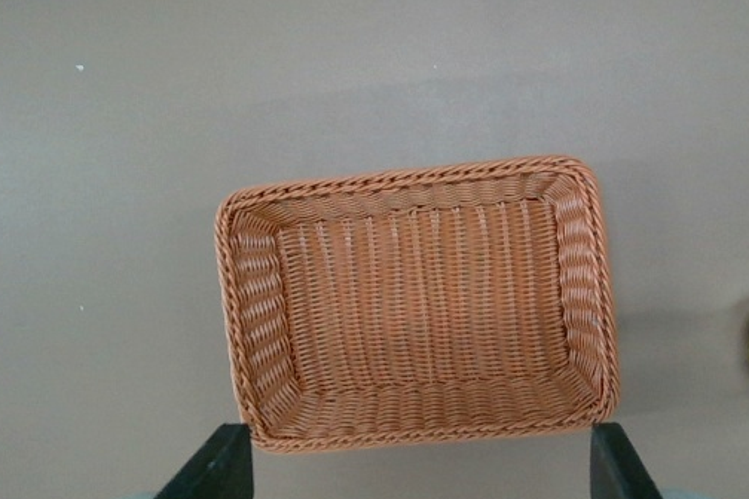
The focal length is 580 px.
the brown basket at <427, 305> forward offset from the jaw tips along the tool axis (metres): 0.385
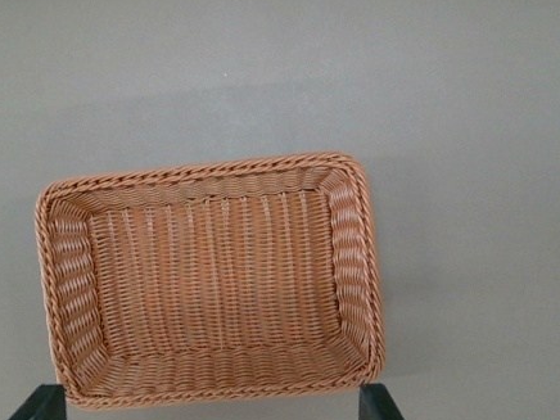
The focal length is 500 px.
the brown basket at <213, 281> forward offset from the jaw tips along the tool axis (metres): 0.384
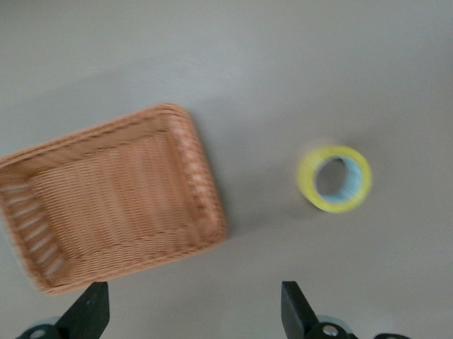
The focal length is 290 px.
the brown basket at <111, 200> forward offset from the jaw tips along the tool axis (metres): 0.349
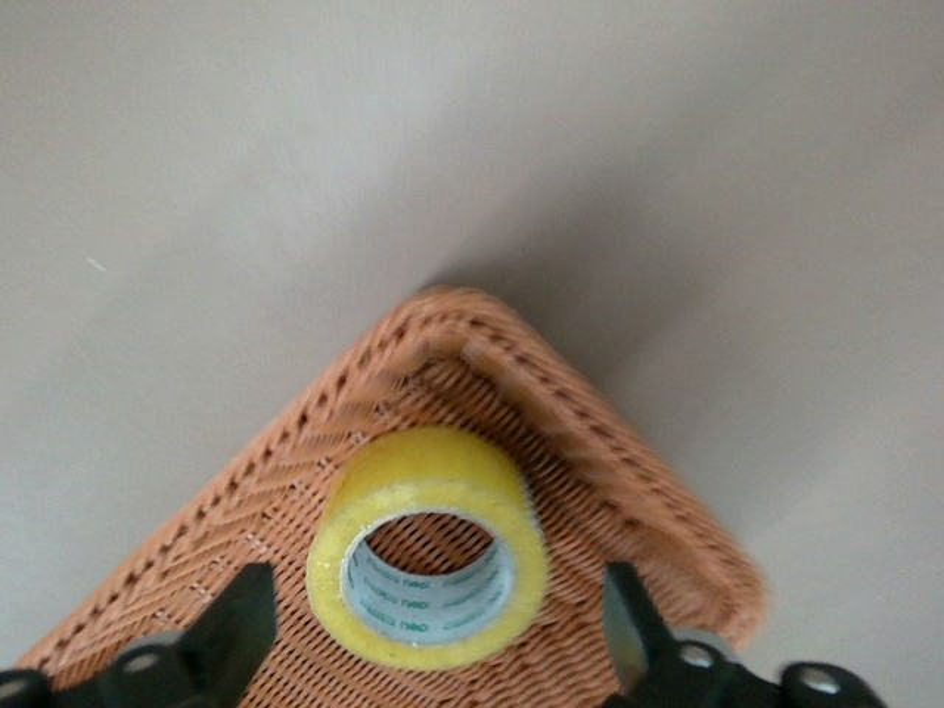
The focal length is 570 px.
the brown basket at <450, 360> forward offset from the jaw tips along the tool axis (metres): 0.114
